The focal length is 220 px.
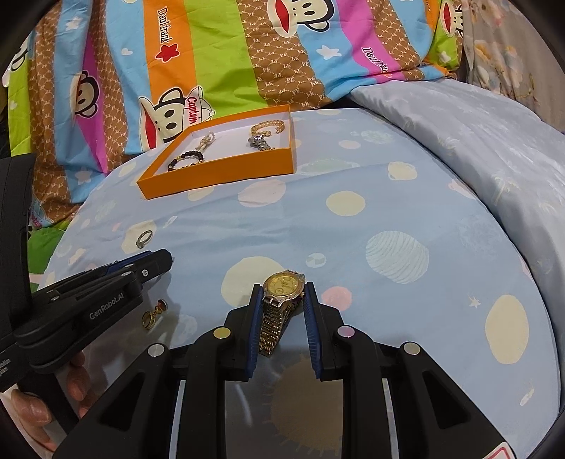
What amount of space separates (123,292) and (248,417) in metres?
0.098

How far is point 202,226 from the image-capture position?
0.202m

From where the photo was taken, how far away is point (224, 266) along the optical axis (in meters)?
0.166

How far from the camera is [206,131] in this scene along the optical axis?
1.272 feet

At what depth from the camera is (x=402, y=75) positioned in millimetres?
413

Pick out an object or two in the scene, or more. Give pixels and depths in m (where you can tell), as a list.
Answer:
- pendant earring (153, 314): 0.144 m
- gold-faced watch (282, 287): 0.120 m
- pale blue duvet (476, 141)

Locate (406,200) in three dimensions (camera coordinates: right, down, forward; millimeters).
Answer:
(115, -35, 181)

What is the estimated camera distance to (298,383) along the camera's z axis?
103 mm

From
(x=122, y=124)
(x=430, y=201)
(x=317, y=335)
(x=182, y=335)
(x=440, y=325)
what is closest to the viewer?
(x=317, y=335)

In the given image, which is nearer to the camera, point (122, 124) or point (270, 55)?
point (270, 55)

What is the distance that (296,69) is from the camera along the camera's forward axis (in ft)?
1.399

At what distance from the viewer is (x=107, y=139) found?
1.537 feet

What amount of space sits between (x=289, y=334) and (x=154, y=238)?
0.174 m

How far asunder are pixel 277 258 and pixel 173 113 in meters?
0.511

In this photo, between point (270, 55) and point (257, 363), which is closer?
point (257, 363)

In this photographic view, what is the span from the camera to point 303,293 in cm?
11.8

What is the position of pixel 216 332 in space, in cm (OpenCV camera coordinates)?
(-2.6, 3.7, 7.7)

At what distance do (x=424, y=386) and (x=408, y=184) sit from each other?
200mm
